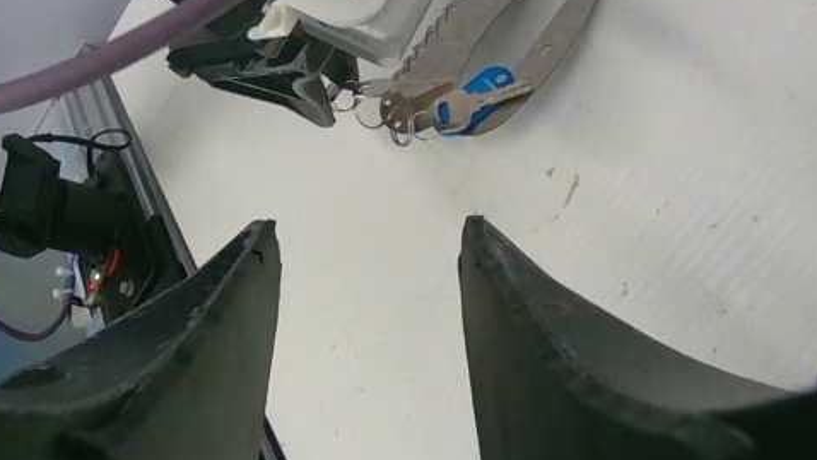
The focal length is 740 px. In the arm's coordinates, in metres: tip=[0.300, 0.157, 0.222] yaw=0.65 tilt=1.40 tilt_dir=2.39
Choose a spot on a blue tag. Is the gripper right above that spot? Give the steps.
Blue tag: pixel (498, 76)
Going straight down, the gripper lands at: (744, 363)
Error right in the image ≈ -0.084 m
Error up in the image ≈ 0.153 m
Image right, in the arm's axes = (cos(yaw), sin(yaw)) = (cos(0.65), sin(0.65)) = (0.796, 0.605)
Image up, in the arm's axes = (-sin(yaw), cos(yaw)) = (-0.605, 0.796)
Move = error right × image right + error up × image up = -0.084 × (0.796, 0.605) + 0.153 × (-0.605, 0.796) = (-0.159, 0.071) m
Target = tip + move = (0.300, 0.157) + (-0.159, 0.071) = (0.141, 0.228) m
Distance to move = √((-0.159)² + 0.071²) = 0.174 m
Lined up (within 0.02 m)? 0.174 ≥ 0.02, so no
